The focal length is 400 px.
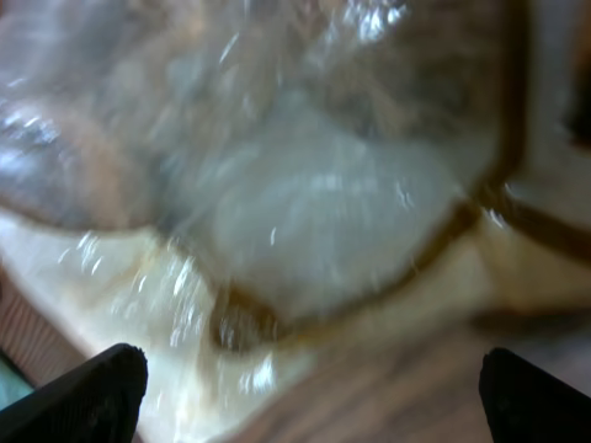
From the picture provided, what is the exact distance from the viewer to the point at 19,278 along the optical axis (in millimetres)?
236

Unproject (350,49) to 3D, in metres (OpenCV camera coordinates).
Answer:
(0.013, -0.039, 0.090)

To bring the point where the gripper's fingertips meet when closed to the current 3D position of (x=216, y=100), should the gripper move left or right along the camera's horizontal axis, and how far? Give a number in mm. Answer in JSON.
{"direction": "left", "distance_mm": 27}

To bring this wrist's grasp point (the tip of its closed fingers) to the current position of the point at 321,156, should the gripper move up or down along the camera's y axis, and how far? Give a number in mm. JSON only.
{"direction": "up", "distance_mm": 52}

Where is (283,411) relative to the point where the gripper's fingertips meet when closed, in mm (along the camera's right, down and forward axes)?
(-9, 45, 73)

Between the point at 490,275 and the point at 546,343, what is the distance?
0.023 meters

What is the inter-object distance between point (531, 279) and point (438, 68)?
54 millimetres

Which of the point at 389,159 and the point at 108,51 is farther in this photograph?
the point at 108,51

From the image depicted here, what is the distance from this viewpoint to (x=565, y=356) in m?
0.097

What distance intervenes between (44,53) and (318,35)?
0.343 ft

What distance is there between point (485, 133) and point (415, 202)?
2.3cm

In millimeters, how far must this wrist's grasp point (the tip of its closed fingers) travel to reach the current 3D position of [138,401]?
43

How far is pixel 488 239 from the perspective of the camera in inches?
3.68

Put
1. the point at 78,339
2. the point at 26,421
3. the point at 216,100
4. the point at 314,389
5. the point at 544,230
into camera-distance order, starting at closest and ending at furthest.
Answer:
the point at 26,421 < the point at 544,230 < the point at 216,100 < the point at 314,389 < the point at 78,339

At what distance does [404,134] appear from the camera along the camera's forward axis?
0.092 metres

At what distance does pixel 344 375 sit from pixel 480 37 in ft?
0.368

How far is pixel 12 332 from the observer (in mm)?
279

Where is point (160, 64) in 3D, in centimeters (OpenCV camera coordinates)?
(-3.9, -4.6, 11.8)

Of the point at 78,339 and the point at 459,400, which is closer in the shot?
the point at 459,400

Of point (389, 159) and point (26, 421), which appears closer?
point (26, 421)

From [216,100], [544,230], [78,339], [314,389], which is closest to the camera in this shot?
[544,230]

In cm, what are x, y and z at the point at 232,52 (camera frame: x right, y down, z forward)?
(-1.6, -4.5, 10.5)

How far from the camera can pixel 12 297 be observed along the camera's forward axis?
251 mm

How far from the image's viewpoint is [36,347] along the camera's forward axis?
27.2 centimetres

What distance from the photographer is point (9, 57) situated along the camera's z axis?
0.493 feet

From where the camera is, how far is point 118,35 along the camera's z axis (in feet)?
0.395
